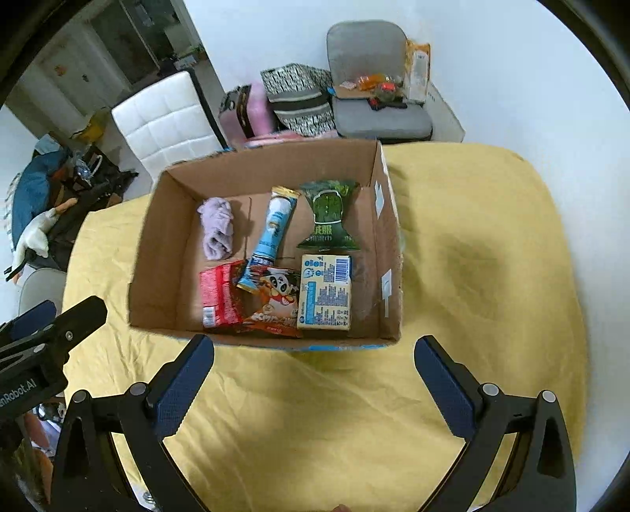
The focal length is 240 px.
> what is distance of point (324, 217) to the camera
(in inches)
~12.6 in
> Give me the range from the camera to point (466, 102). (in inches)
~21.7 in
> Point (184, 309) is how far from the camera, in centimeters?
~35.7 cm
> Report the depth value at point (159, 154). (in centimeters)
~78.6 cm
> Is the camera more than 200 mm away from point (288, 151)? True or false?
true
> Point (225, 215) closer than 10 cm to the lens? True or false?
false
